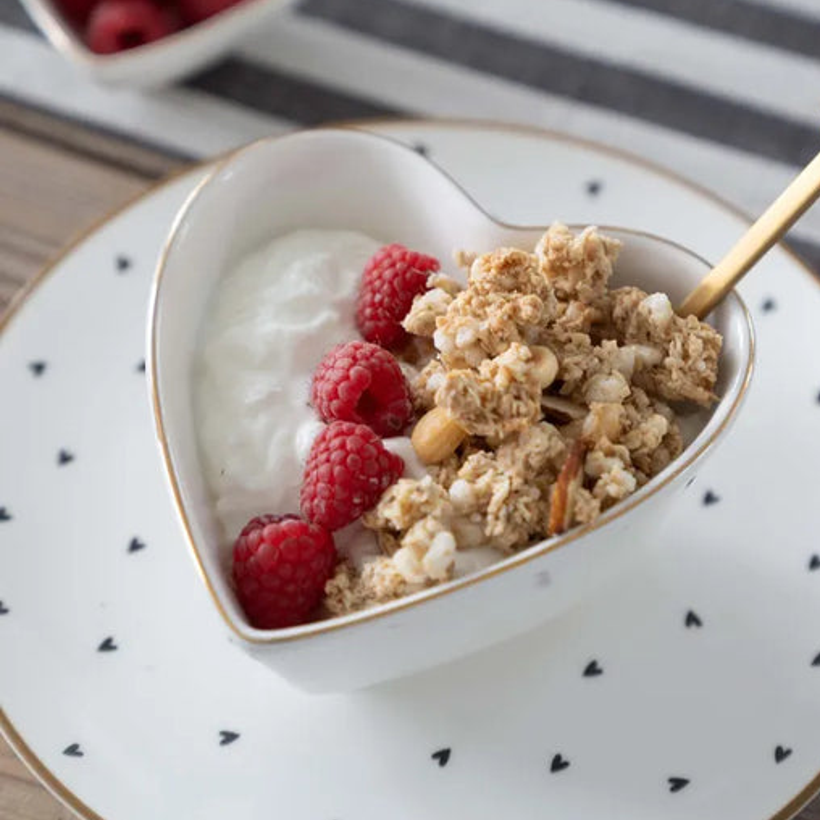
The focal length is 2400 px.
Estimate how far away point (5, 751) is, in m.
0.509
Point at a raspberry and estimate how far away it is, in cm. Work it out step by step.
Position in the image: (281, 570)
Endpoints: (270, 627), (292, 517)
Size in the image = sqrt((292 - 270)^2 + (627 - 517)^2) = 112 px
Actual size: about 2.2 cm
Depth = focal length * actual size / size in the image = 2400 * 2.2 / 112 = 47.1 cm
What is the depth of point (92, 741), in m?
0.494
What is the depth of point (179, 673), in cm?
50.6
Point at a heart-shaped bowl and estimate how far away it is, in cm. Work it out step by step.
Position in the image: (430, 226)
Endpoints: (231, 158), (546, 619)
Size in the image = sqrt((546 - 231)^2 + (619 - 158)^2) = 558 px
Actual size: about 11.6 cm
Depth = focal length * actual size / size in the image = 2400 * 11.6 / 558 = 49.9 cm
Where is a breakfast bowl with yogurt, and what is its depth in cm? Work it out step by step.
Position in the image: (415, 405)
Endpoints: (154, 376), (720, 435)
Size in the image = sqrt((720 - 154)^2 + (435 - 376)^2) = 569 px
Actual size: about 11.6 cm
Depth = focal length * actual size / size in the image = 2400 * 11.6 / 569 = 48.9 cm
